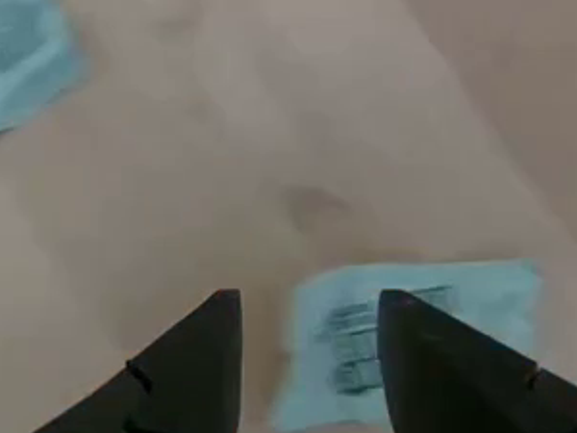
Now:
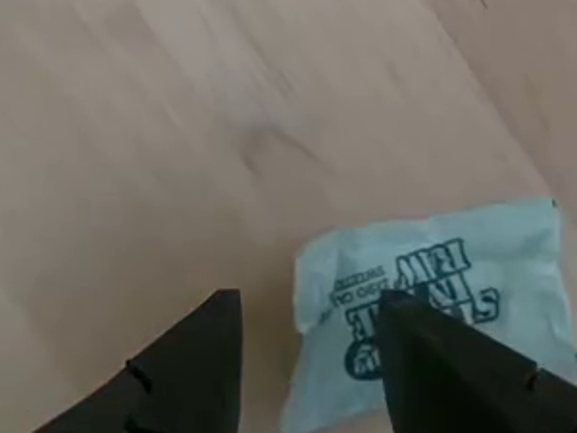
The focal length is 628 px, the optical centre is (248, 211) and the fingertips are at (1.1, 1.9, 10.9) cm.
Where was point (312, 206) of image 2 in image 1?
[350, 254]
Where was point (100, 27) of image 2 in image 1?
[178, 112]
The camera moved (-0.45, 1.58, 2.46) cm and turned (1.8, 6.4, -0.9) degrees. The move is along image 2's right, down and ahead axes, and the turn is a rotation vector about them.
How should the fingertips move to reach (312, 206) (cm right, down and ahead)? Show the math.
Same point in image 1: (350, 254)
Lens distortion: small
Corrected for the turn = (350, 254) rotated by (-1.8, -6.4, 0.9) degrees = (278, 274)
Parallax in y = 274 − 206 = 68 px
Pixels from centre = 274 − 211 = 63 px
Depth = (focal length × move down − pixels from centre × move ahead) / parallax = (628 × 1.58 − 63 × 2.46) / 68 = (992.24 − 154.98) / 68 = 837.26 / 68 = 12.3 cm
Right of the camera = (x − centre x) × depth / focal length = (312 − 248) × 12.3 / 628 = 1.3 cm
Down from the camera = (y − centre y) × depth / focal length = (206 − 211) × 12.3 / 628 = -0.1 cm
From the fingertips = (right, down, depth) − fingertips = (1.3, -0.1, 12.3) − (1.1, 1.9, 10.9) = (0.2, -2.0, 1.4) cm
Would the fingertips close on that exact spot? no
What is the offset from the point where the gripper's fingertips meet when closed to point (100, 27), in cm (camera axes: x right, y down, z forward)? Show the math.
Same point in image 1: (178, 112)
Lens distortion: small
Corrected for the turn = (178, 112) rotated by (-1.8, -6.4, 0.9) degrees = (108, 129)
Parallax in y = 129 − 27 = 102 px
Pixels from centre = 129 − 211 = -82 px
Depth = (focal length × move down − pixels from centre × move ahead) / parallax = (628 × 1.58 − (-82) × 2.46) / 102 = (992.24 − (-201.72)) / 102 = 1193.96 / 102 = 11.7 cm
Right of the camera = (x − centre x) × depth / focal length = (100 − 248) × 11.7 / 628 = -2.8 cm
Down from the camera = (y − centre y) × depth / focal length = (27 − 211) × 11.7 / 628 = -3.4 cm
From the fingertips = (right, down, depth) − fingertips = (-2.8, -3.4, 11.7) − (1.1, 1.9, 10.9) = (-3.9, -5.3, 0.8) cm
Would the fingertips close on that exact spot? no
